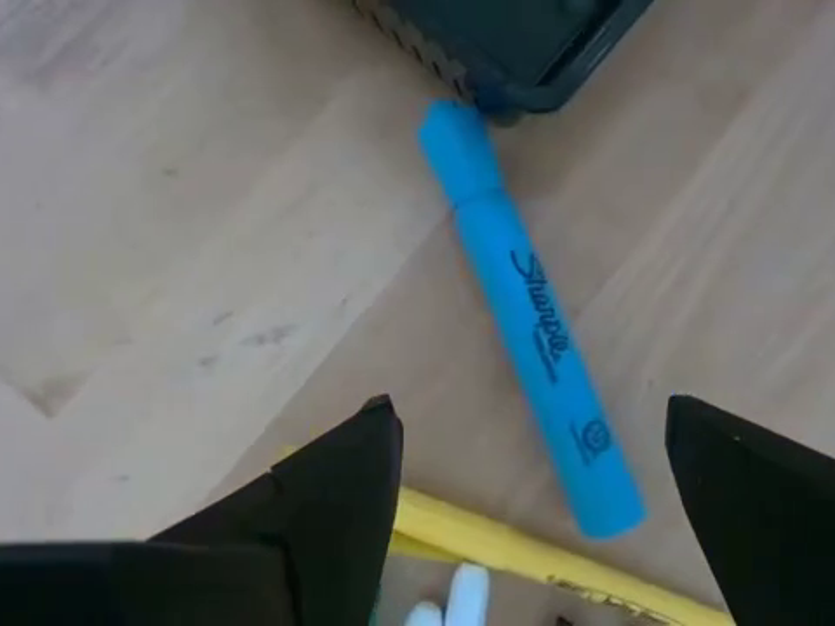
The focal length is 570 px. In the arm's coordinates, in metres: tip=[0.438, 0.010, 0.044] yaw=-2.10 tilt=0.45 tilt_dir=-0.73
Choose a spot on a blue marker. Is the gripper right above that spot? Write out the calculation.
Blue marker: at (529, 320)
Where the gripper would land: (496, 403)
Error right in the picture ≈ 0.006 m
Error up in the picture ≈ 0.021 m
Picture right, in the arm's axes = (cos(yaw), sin(yaw)) = (cos(-2.10), sin(-2.10)) = (-0.505, -0.863)
Picture up, in the arm's axes = (-sin(yaw), cos(yaw)) = (0.863, -0.505)
Move = error right × picture right + error up × picture up = 0.006 × (-0.505, -0.863) + 0.021 × (0.863, -0.505) = (0.015, -0.016) m
Goal = tip + move = (0.438, 0.010) + (0.015, -0.016) = (0.453, -0.006) m
Length of the move = √(0.015² + (-0.016)²) = 0.022 m
Lined up (within 0.02 m)? 0.022 ≥ 0.02, so no
